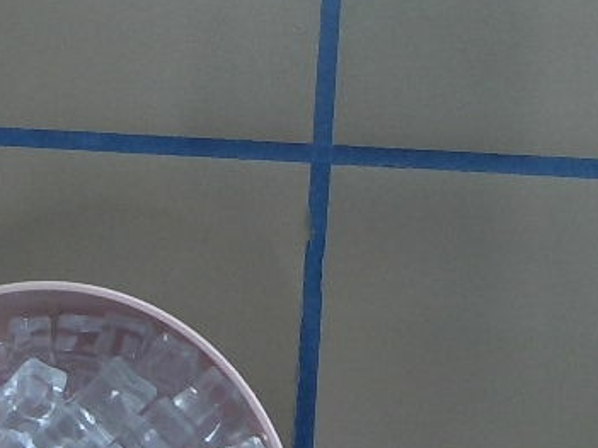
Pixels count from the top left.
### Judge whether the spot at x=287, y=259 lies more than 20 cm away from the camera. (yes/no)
yes

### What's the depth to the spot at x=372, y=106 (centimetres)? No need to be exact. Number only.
41

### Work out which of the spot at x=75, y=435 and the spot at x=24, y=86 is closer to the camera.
spot at x=75, y=435

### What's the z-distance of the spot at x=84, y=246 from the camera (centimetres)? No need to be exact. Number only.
41

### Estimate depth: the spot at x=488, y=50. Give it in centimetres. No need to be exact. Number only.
41

